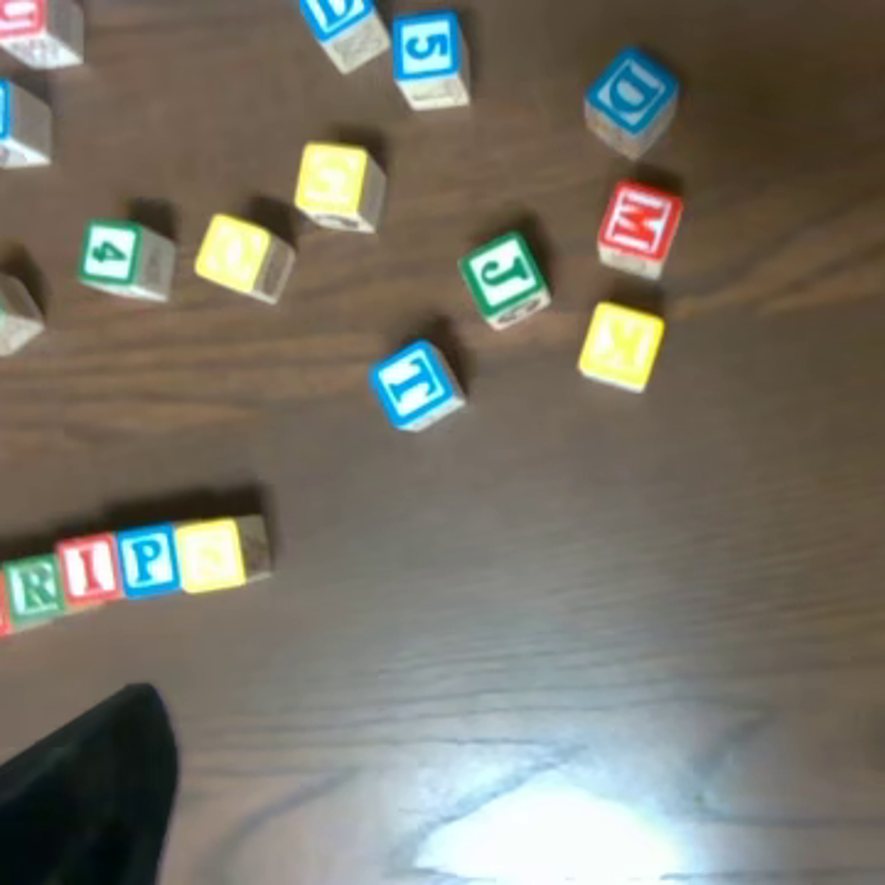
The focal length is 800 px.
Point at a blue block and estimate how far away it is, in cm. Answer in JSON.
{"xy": [146, 544], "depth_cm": 36.6}
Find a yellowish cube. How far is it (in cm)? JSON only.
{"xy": [625, 330], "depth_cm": 34.3}
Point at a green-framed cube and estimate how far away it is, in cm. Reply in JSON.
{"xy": [505, 281], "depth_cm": 35.1}
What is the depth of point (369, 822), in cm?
37.9
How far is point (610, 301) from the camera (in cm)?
37.5
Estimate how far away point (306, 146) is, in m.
0.36
